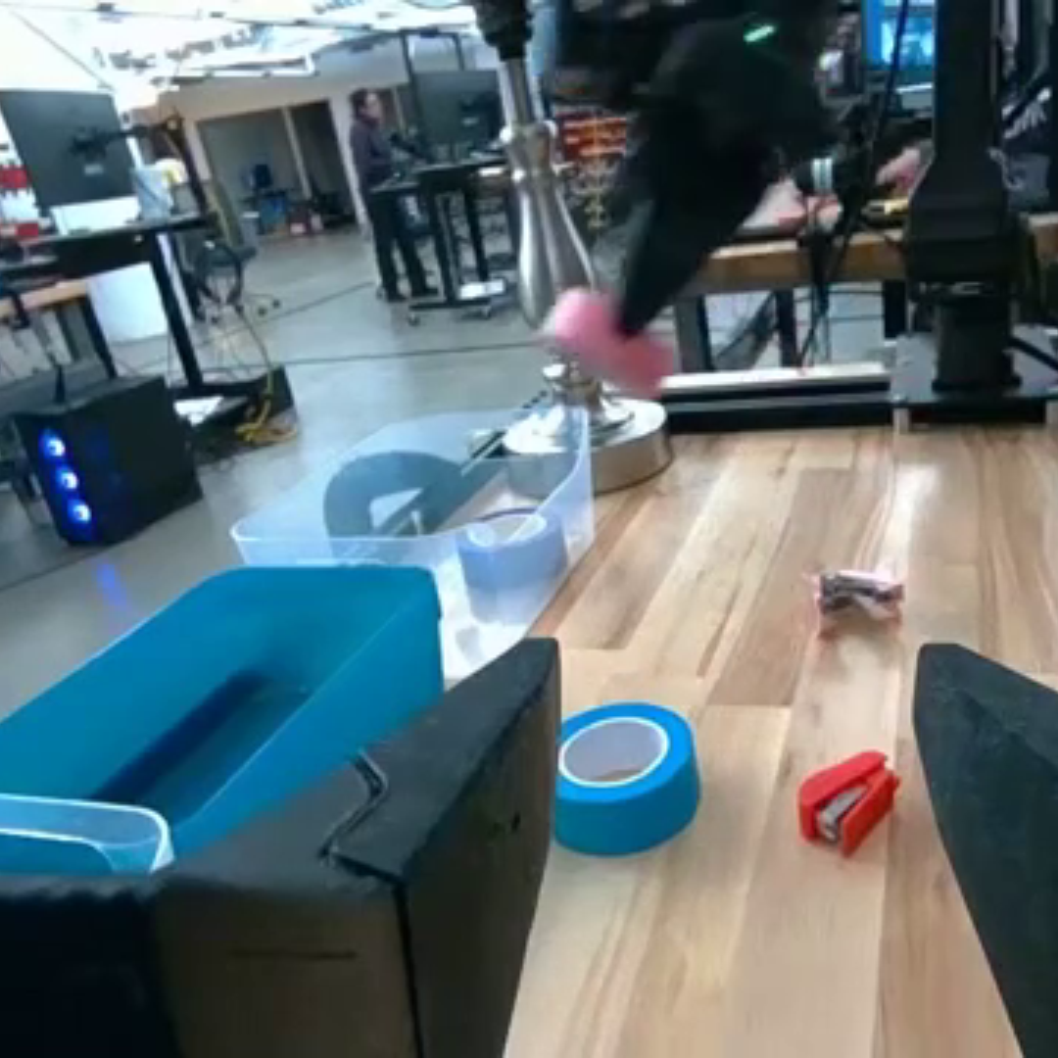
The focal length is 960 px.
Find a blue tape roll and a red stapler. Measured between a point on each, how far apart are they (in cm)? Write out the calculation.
Blue tape roll: at (627, 745), depth ~ 37.9 cm
Red stapler: at (847, 792), depth ~ 34.9 cm
Gap across the image ~ 8.3 cm
Depth gap = 37.9 - 34.9 = 3.0 cm
Straight-line distance = sqrt(gap across the image**2 + depth gap**2) = sqrt(8.3**2 + 3.0**2) = 8.8 cm
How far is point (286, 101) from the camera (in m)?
4.85
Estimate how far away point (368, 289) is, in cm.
591.2
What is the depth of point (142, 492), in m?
3.50
